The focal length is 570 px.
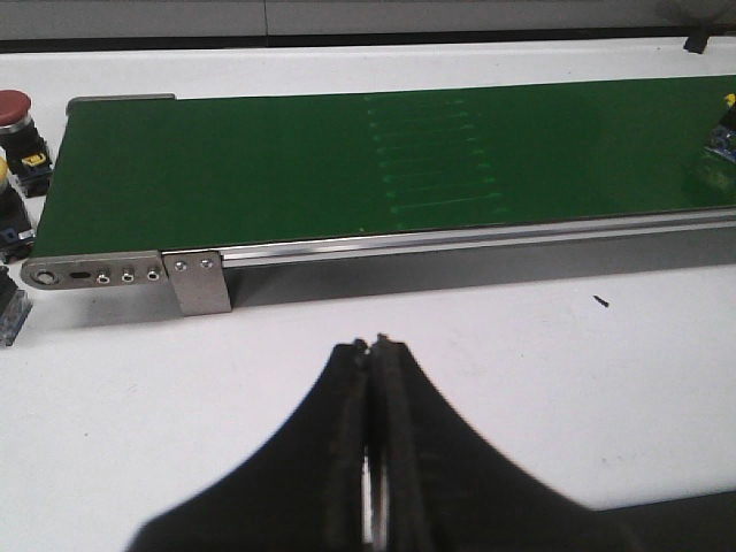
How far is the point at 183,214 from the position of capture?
1.218 ft

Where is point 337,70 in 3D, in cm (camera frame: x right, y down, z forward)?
(-3.4, -19.4, 60.5)

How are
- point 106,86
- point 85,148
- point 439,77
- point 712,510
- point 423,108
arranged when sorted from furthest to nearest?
point 439,77 > point 106,86 > point 423,108 > point 85,148 > point 712,510

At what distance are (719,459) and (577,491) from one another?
10.1 centimetres

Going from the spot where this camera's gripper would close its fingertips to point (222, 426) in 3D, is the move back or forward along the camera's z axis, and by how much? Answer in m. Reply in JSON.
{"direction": "forward", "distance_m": 0.245}

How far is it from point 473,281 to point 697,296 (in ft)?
0.58

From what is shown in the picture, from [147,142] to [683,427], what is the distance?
1.376 feet

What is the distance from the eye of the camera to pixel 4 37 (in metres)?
0.58

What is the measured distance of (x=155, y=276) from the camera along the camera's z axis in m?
0.36

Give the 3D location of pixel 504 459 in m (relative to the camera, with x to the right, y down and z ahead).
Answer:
(0.017, 0.026, 0.072)

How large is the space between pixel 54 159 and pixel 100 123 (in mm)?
106

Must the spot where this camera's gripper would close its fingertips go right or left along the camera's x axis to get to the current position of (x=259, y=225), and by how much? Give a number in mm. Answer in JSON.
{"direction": "left", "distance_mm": 71}

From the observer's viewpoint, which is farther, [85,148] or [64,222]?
[85,148]

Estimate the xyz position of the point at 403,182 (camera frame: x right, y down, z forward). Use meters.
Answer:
(0.024, -0.050, 0.403)

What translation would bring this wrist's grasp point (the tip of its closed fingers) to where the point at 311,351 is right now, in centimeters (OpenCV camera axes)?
(-4.0, 3.6, 28.1)

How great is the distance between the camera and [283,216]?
1.231 ft

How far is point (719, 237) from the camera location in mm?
491

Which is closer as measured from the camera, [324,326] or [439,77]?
[324,326]

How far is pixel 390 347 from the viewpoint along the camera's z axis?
0.11 metres

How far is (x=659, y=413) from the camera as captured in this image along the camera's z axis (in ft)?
1.27

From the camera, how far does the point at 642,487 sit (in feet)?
1.17

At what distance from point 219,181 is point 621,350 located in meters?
0.31

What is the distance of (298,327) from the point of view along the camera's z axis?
408 mm

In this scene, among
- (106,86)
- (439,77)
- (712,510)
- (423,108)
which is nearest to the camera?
(712,510)

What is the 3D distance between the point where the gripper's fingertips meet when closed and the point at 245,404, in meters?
0.27

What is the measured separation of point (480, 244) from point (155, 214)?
0.22 metres

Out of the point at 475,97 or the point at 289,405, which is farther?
the point at 475,97
